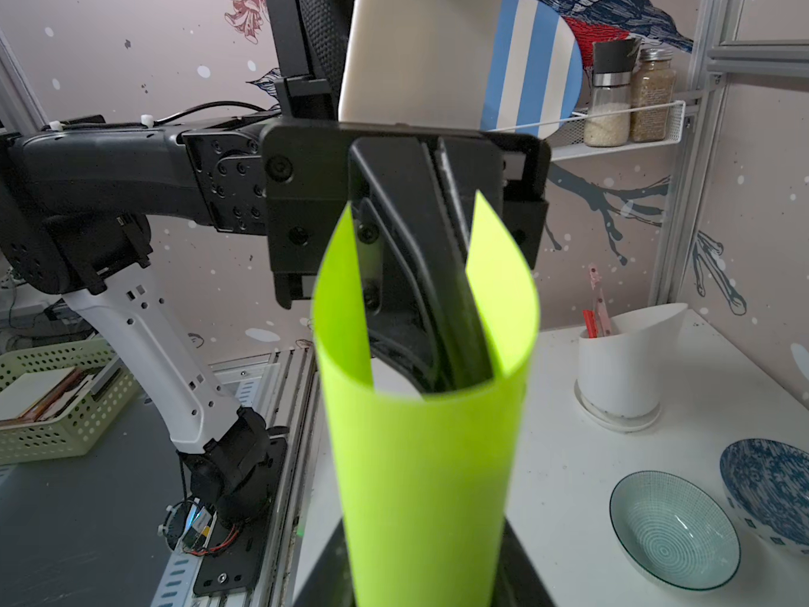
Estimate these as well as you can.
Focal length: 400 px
Q1. How far from the camera would you say the white cup at pixel (624,359) is?
A. 38.8 in
B. 10.0 in
C. 19.7 in
A1. C

Q2. How far into the scene is the blue patterned bowl at pixel (793,499), counting from the camera?
A. 37.7 in
B. 17.5 in
C. 81.1 in
A2. B

Q3. What size is the white cup at pixel (624,359) along its longest edge?
A. 4.1 in
B. 6.4 in
A3. B

Q4. how far away is the white cup at pixel (624,359) from the blue patterned bowl at pixel (793,499)
A. 17.7 in
B. 12.3 in
C. 8.6 in
A4. C

